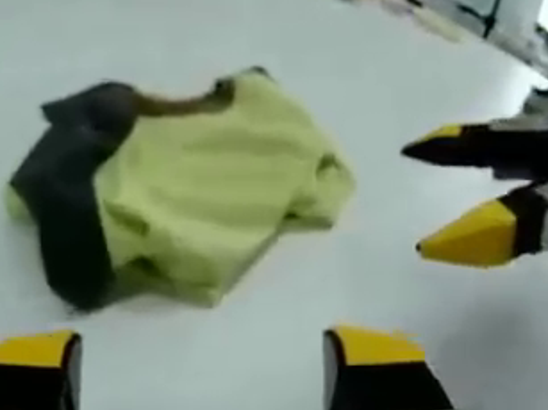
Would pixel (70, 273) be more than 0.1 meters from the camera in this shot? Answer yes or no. Yes.
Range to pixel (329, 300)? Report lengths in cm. 22.8 centimeters.
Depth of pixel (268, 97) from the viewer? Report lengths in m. 0.313 meters.
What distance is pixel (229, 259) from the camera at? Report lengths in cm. 20.7 centimeters.
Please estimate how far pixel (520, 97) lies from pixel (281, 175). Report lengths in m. 0.904 meters.
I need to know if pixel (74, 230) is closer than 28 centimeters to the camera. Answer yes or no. Yes.
